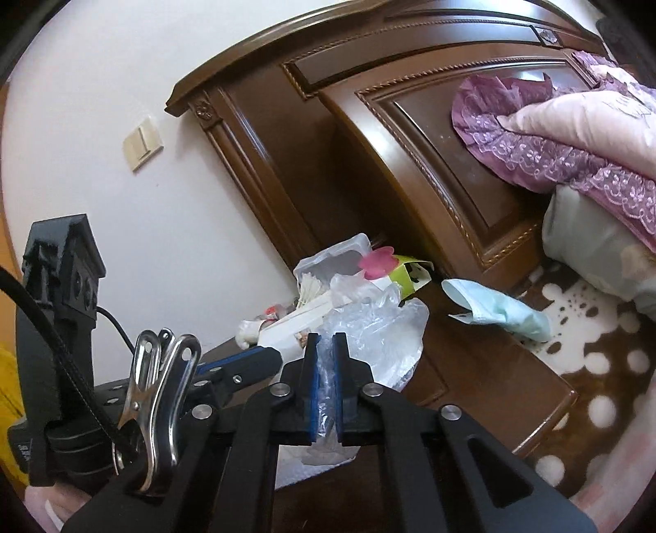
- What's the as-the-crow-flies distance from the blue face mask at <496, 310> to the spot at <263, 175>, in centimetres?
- 36.0 cm
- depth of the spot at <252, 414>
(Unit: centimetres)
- 6.2 cm
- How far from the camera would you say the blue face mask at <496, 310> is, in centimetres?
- 15.1 cm
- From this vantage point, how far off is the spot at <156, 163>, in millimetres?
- 369 mm
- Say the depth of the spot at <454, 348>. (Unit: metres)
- 0.174 m
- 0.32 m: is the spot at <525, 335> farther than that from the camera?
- No
